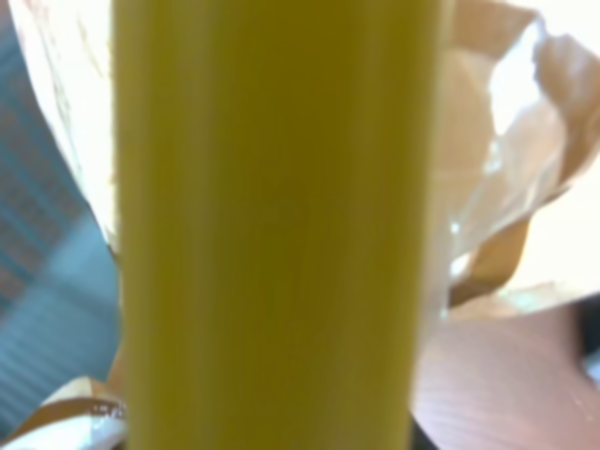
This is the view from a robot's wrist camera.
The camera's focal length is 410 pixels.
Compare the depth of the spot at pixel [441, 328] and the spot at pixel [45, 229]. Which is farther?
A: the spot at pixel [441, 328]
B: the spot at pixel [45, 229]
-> A
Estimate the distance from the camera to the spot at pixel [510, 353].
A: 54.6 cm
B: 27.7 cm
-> A
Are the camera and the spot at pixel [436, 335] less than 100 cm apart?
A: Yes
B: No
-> A
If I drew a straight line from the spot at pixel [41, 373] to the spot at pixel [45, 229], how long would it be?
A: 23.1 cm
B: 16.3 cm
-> B
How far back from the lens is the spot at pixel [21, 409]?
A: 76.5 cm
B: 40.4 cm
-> B
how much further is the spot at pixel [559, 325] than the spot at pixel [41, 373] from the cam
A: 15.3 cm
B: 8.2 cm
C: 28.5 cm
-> A
